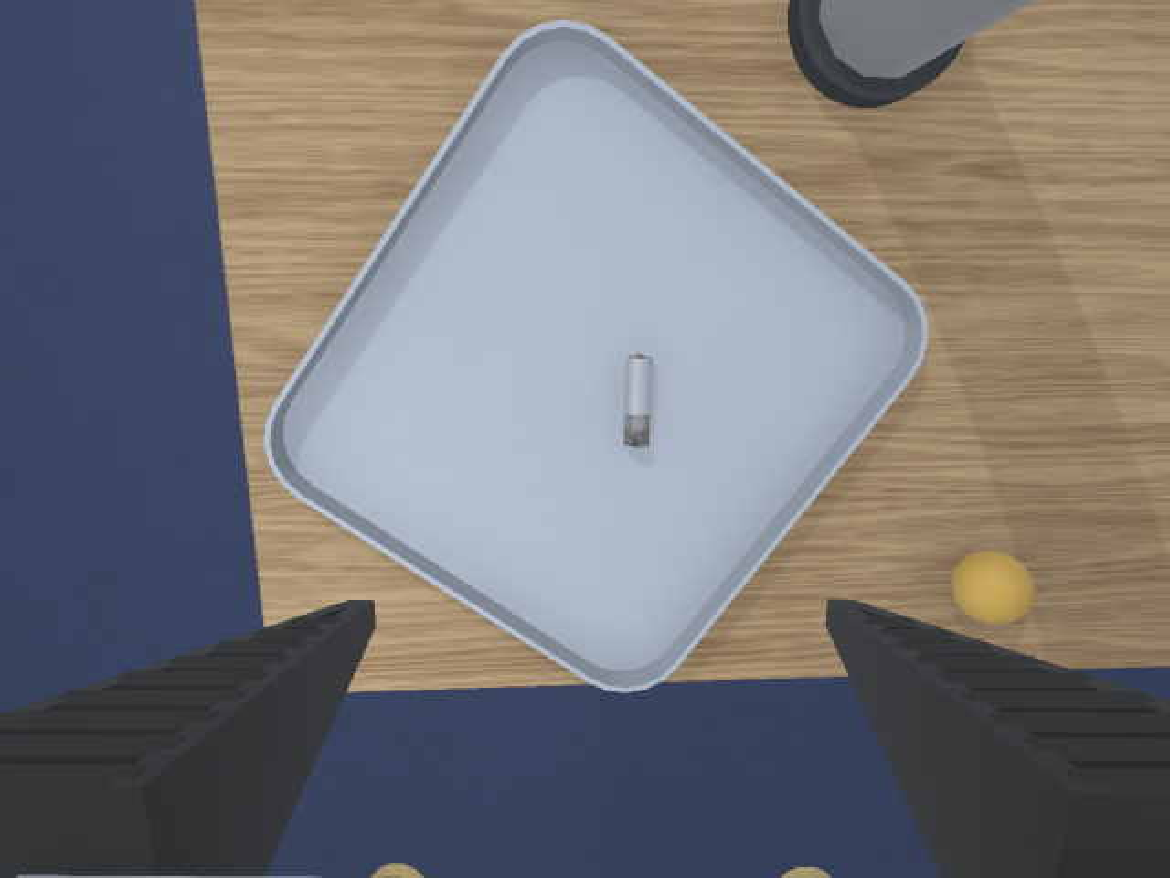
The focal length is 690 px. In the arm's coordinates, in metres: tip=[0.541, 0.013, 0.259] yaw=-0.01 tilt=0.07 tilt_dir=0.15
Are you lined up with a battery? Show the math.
Battery: at (638, 401)
Spot straight below the gripper: (566, 393)
Gap right in the image ≈ 0.040 m
Gap up in the image ≈ -0.004 m
Image right, in the arm's axes = (cos(yaw), sin(yaw)) = (cos(-0.01), sin(-0.01)) = (1.000, -0.010)
Image up, in the arm's axes = (-sin(yaw), cos(yaw)) = (0.010, 1.000)
Move = gap right × image right + gap up × image up = 0.040 × (1.000, -0.010) + (-0.004) × (0.010, 1.000) = (0.040, -0.004) m
Target = tip + move = (0.541, 0.013) + (0.040, -0.004) = (0.581, 0.009) m
Length of the move = √(0.040² + (-0.004)²) = 0.040 m
Lined up (within 0.02 m)? 0.040 ≥ 0.02, so no
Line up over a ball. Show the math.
Ball: at (993, 588)
Spot straight below the gripper: (566, 393)
Gap right in the image ≈ 0.241 m
Gap up in the image ≈ -0.110 m
Image right, in the arm's axes = (cos(yaw), sin(yaw)) = (cos(-0.01), sin(-0.01)) = (1.000, -0.010)
Image up, in the arm's axes = (-sin(yaw), cos(yaw)) = (0.010, 1.000)
Move = gap right × image right + gap up × image up = 0.241 × (1.000, -0.010) + (-0.110) × (0.010, 1.000) = (0.240, -0.112) m
Target = tip + move = (0.541, 0.013) + (0.240, -0.112) = (0.781, -0.099) m
Length of the move = √(0.240² + (-0.112)²) = 0.265 m
Lined up to begin with (within 0.02 m)? 0.265 ≥ 0.02, so no
